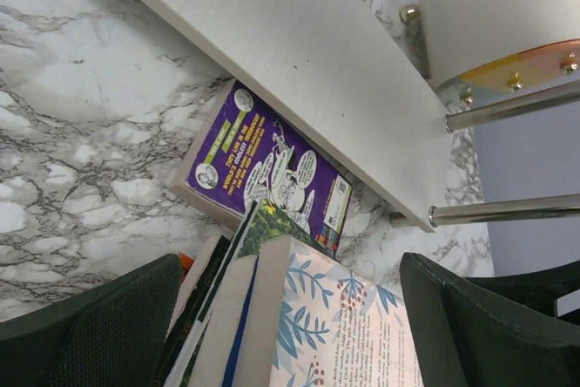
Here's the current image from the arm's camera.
### How much do the fingers need to go left or right to get in line with the floral book at 327,362?
1.7 cm to the right.

### How far do the arm's fingertips sit from the purple book at 252,161?
Approximately 23.5 cm.

